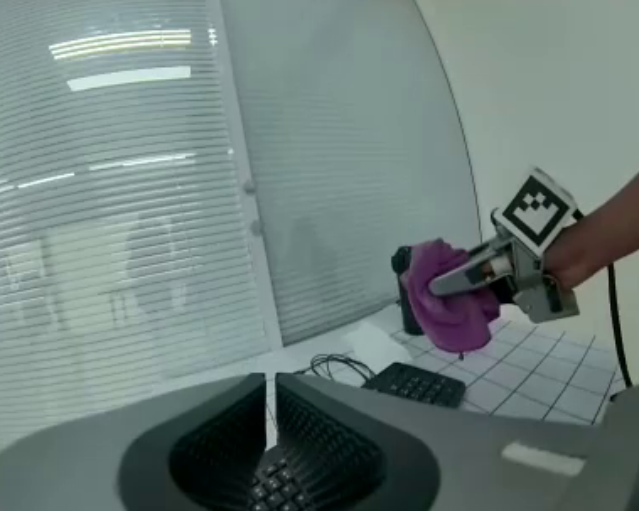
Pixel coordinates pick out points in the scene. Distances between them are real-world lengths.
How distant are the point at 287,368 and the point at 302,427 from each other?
50.8cm

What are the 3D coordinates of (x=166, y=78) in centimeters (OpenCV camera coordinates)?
(-39.0, -47.8, 51.1)

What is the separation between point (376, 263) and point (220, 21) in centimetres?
93.2

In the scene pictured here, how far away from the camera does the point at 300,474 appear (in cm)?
8.7

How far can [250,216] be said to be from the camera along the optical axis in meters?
0.628

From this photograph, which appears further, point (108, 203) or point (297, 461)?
point (108, 203)

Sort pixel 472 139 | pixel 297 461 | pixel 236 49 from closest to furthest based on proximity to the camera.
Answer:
pixel 297 461 < pixel 236 49 < pixel 472 139

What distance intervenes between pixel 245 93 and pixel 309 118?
0.208 meters

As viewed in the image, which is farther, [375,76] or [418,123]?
[418,123]

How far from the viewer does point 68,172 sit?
1.330ft

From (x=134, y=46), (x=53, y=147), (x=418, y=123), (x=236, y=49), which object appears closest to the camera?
(x=53, y=147)

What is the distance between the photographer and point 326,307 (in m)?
0.765

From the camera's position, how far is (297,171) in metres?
0.710

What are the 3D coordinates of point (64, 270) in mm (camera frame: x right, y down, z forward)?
(-581, 41, 412)

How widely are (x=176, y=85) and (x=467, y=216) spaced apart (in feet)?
4.145

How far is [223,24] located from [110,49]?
0.346m

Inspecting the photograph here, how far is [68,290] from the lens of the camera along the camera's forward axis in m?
0.416

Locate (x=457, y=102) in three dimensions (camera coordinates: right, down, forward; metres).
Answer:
(0.710, -0.745, 1.105)

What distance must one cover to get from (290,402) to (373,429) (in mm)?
37

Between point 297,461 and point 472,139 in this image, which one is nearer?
point 297,461

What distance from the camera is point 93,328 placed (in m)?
0.447

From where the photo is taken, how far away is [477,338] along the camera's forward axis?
29.6 centimetres

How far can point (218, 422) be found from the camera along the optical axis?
0.067 metres
